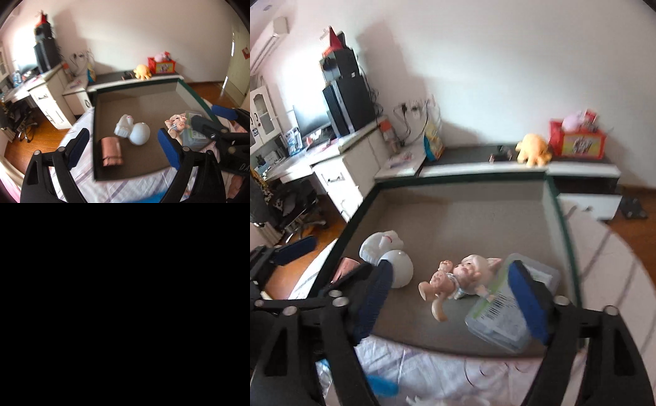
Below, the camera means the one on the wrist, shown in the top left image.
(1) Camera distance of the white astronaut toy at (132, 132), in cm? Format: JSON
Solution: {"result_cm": 16.8}
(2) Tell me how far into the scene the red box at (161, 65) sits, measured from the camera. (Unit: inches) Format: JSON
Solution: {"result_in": 41.6}
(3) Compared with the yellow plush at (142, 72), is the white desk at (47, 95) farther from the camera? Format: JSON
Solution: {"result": false}
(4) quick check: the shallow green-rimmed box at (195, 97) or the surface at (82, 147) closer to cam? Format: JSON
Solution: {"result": "surface at (82, 147)"}
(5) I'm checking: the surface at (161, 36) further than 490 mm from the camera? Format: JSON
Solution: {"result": true}
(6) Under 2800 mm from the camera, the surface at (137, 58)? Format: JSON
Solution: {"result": true}
